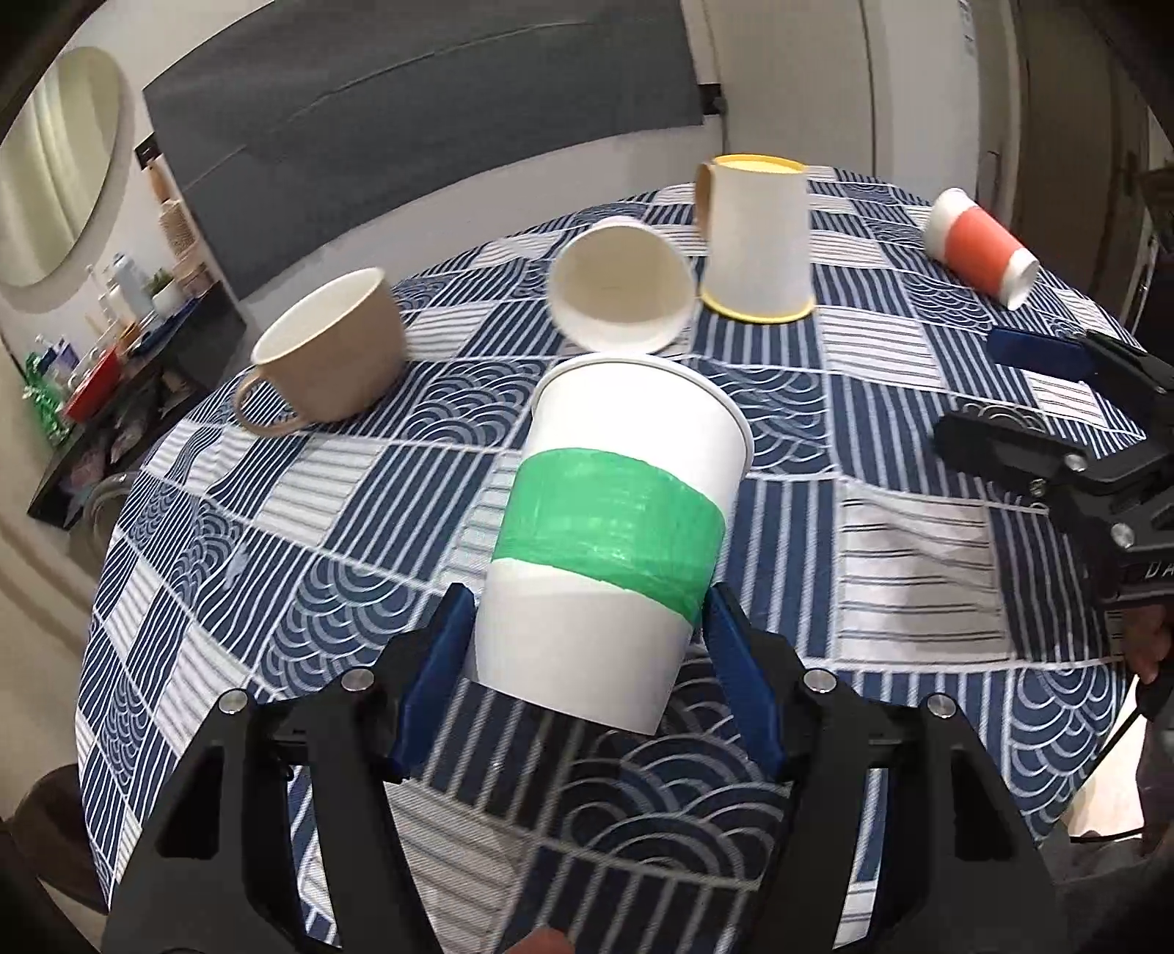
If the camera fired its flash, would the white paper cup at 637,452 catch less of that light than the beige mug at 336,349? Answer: No.
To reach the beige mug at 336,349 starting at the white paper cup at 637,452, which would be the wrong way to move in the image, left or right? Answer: Right.
